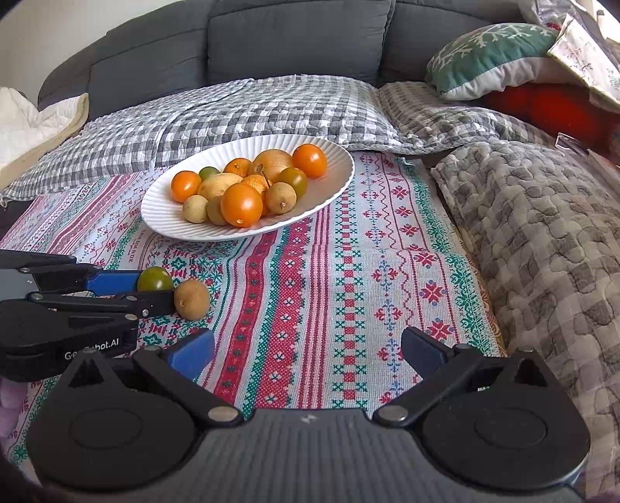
**Find the real distance, not the image one, between pixel 147,313 and pixel 433,332. No need to be exact. Tell me briefly.**
The direct distance between pixel 147,313 and pixel 433,332 works out to 182 mm.

**Find the real distance, not the image one, between pixel 99,223 and pixel 350,296. No need to be exact. Tell me briefly.**
The direct distance between pixel 99,223 and pixel 350,296 works out to 316 mm.

**Find the real distance, not the image one, between pixel 333,205 and pixel 380,92. No need to be exact. Tell me briefly.**
The direct distance between pixel 333,205 and pixel 380,92 works out to 577 mm.

**Find the depth of pixel 433,332. No need to be exact. Tell me briefly.**
The camera is separated from pixel 433,332 by 164 mm.

